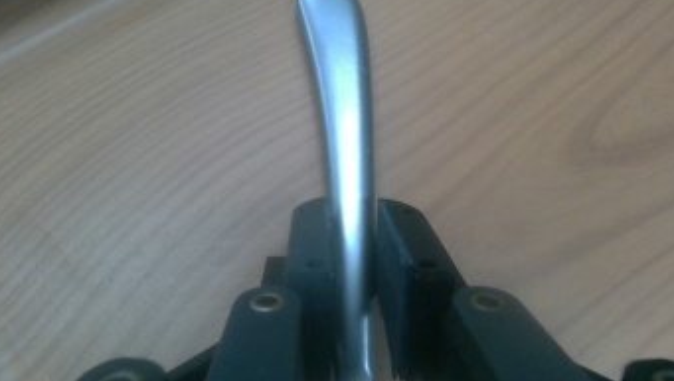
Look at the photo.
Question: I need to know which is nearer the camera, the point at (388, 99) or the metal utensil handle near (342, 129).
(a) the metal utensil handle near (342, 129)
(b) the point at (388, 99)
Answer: a

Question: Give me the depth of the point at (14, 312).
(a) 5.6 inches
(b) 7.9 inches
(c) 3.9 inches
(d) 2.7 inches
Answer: c

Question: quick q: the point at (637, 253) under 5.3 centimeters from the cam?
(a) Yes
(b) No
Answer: b

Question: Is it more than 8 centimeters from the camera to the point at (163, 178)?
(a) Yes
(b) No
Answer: a

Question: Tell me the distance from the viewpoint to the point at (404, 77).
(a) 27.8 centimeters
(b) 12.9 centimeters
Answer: b

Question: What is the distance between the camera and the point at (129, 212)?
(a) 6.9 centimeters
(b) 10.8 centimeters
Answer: b

